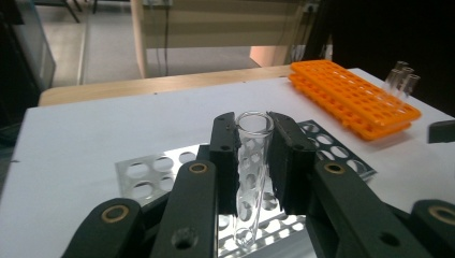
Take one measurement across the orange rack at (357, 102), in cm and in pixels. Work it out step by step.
Physical size ≈ 24.3 cm
Edges: (291, 67), (401, 130)
Size in pixels = √((401 − 291)² + (130 − 67)²) = 127 px
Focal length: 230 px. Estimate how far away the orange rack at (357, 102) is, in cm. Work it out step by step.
Depth = focal length × physical size ÷ size in pixels = 230 × 24.3 ÷ 127 = 44.0 cm
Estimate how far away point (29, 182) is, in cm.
26.9
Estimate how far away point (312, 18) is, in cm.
172.0
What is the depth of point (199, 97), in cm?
45.7
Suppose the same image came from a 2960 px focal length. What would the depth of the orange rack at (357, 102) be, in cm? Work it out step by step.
Depth = focal length × physical size ÷ size in pixels = 2960 × 24.3 ÷ 127 = 566.4 cm
